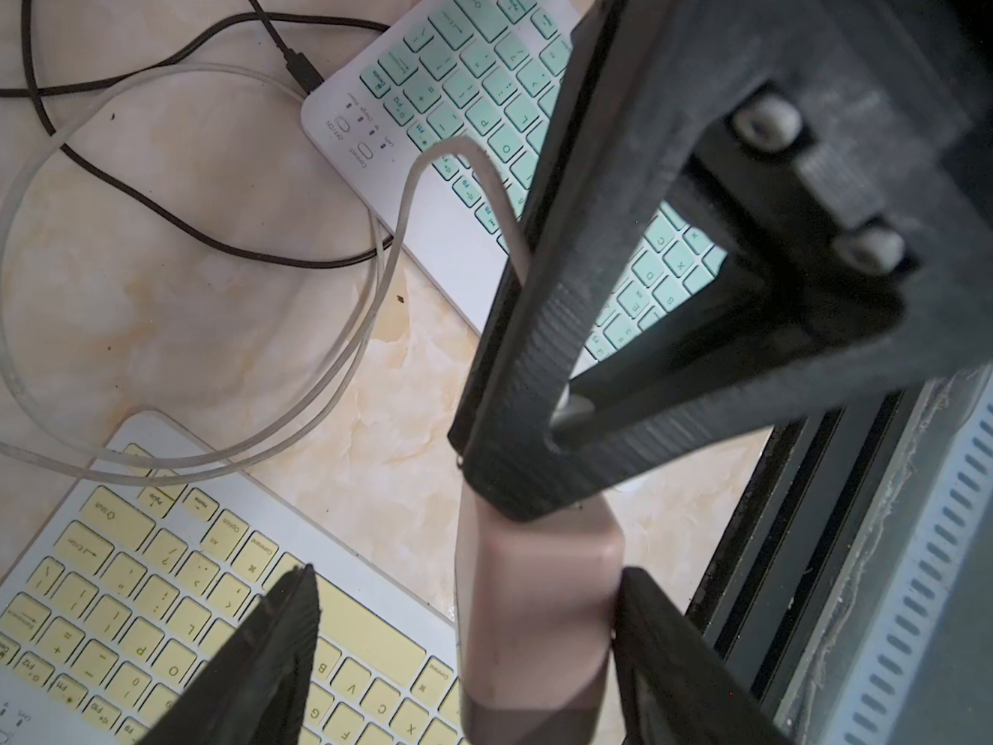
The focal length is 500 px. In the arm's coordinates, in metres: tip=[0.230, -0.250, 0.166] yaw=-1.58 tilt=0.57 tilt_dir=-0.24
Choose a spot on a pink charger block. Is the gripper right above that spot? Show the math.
Pink charger block: pixel (535, 633)
Going straight down, the gripper lands at: (458, 600)
Offset right in the picture ≈ 0.011 m
Offset up in the picture ≈ -0.001 m
Picture right, in the arm's axes = (cos(yaw), sin(yaw)) = (cos(-1.58), sin(-1.58)) = (-0.009, -1.000)
Picture up, in the arm's axes = (-sin(yaw), cos(yaw)) = (1.000, -0.009)
Move = offset right · picture right + offset up · picture up = 0.011 · (-0.009, -1.000) + (-0.001) · (1.000, -0.009) = (-0.001, -0.011) m
New position = tip + move = (0.230, -0.250) + (-0.001, -0.011) = (0.229, -0.261) m
Distance to move = √((-0.001)² + (-0.011)²) = 0.011 m
Lined up (within 0.02 m)? 0.011 < 0.02, so yes
